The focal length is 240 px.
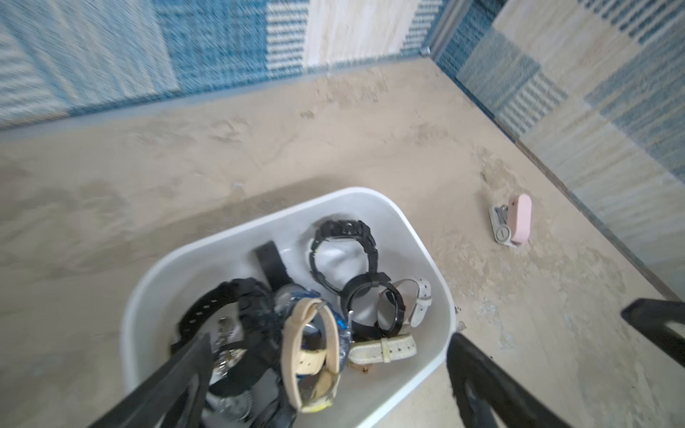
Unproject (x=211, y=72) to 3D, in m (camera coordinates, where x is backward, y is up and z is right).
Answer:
(-0.366, 0.193, -0.182)

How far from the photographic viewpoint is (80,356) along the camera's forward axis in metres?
0.190

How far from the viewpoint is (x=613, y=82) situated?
36.8 centimetres

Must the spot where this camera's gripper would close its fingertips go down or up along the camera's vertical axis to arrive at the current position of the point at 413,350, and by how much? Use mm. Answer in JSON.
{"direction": "down", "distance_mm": 61}

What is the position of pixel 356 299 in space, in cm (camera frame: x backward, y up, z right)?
(-25.7, -9.2, 2.7)

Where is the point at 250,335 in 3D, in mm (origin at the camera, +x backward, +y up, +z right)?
(-151, -75, -51)

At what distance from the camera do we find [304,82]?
40.2cm

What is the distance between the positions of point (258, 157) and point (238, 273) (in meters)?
0.144

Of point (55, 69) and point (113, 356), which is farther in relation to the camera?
point (55, 69)

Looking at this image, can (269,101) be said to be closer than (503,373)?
No

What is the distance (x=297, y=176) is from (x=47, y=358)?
0.263 meters

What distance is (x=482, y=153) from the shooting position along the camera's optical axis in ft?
1.394

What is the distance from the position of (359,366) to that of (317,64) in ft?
1.511

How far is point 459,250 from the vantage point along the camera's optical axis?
32.0 cm

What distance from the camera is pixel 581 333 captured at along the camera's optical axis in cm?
30.7

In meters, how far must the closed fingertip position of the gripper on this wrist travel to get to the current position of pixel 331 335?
0.111

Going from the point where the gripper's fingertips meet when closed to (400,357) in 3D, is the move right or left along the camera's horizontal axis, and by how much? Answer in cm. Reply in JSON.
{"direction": "right", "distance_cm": 5.6}

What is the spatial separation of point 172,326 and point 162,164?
17.4 cm

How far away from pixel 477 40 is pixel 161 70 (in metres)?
0.571

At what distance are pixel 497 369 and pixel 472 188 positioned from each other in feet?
1.188

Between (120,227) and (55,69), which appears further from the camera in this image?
(55,69)

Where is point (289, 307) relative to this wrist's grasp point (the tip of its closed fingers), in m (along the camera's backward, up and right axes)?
(-0.105, -0.027, -0.034)

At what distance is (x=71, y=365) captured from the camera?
186mm

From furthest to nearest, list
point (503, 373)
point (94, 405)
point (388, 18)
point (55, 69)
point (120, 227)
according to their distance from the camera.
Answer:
point (388, 18) > point (55, 69) > point (120, 227) > point (94, 405) > point (503, 373)

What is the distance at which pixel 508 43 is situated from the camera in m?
0.448

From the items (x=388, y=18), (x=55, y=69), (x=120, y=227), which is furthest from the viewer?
(x=388, y=18)

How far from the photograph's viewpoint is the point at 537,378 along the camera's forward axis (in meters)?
0.268
